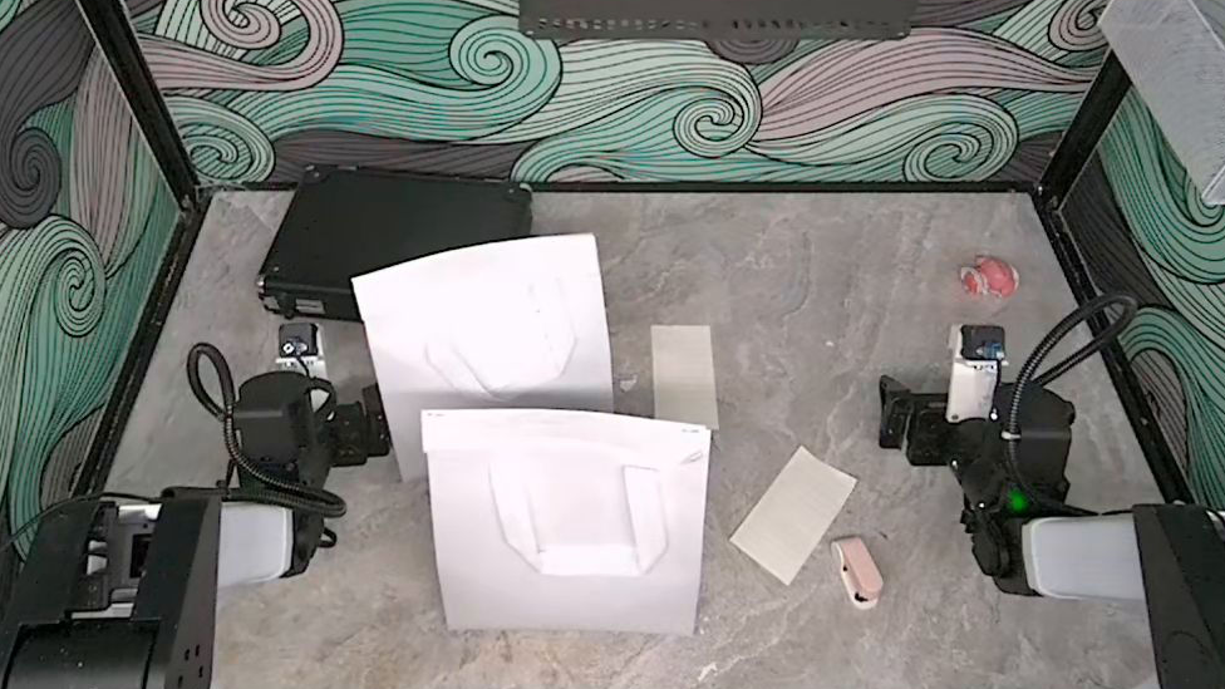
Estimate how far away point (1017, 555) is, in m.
0.70
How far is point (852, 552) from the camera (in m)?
0.88
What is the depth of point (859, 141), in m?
1.23
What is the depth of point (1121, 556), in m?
0.57
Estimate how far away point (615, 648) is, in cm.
85.3
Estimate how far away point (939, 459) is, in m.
0.86
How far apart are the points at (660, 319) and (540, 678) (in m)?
0.43
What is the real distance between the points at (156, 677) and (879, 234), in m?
0.99
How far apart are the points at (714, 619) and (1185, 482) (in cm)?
56.9
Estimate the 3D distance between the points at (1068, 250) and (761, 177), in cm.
42.3
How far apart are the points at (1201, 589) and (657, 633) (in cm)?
48.9
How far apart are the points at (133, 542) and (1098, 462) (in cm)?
93.3
